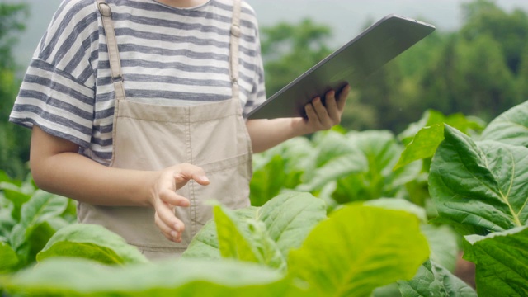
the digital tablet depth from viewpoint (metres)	1.171
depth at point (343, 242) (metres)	0.773
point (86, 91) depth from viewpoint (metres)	1.219
